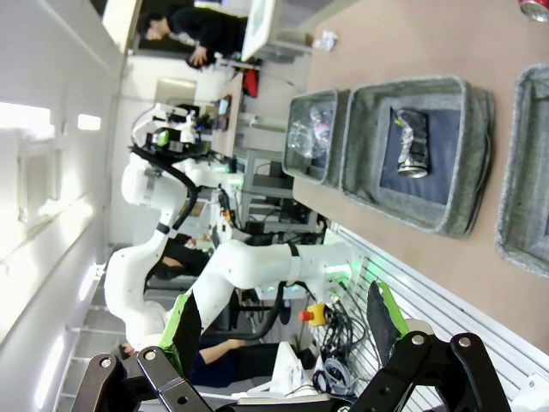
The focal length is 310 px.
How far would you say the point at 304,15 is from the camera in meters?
3.091

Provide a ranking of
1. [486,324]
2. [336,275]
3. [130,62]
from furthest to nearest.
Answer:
[130,62]
[336,275]
[486,324]

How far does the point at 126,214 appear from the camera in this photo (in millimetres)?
5338

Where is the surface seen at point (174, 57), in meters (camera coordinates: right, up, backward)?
(-1.912, 3.026, -5.358)

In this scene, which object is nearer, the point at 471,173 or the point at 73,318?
the point at 471,173

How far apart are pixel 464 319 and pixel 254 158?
1.765 meters

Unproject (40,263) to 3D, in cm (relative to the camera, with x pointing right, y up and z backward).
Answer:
(-214.7, -46.1, -231.6)

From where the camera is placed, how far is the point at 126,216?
5343mm

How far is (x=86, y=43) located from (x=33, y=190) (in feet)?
7.137

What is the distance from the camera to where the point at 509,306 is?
320 mm

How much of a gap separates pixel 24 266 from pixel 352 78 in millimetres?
2664

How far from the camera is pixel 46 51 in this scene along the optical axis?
2.085 m

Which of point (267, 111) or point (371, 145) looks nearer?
point (371, 145)

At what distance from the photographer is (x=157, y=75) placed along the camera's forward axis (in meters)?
5.326

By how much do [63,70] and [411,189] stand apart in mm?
3530

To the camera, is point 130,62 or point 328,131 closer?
point 328,131

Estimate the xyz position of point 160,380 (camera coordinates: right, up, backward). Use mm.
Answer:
(-36, -53, -87)

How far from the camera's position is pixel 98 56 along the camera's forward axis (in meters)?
3.627

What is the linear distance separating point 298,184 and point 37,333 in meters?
2.852

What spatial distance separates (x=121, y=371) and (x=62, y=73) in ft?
11.938

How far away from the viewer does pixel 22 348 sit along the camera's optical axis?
1.872 meters

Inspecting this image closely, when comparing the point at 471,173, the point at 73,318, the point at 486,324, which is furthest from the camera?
the point at 73,318

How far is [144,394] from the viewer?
3.64 inches
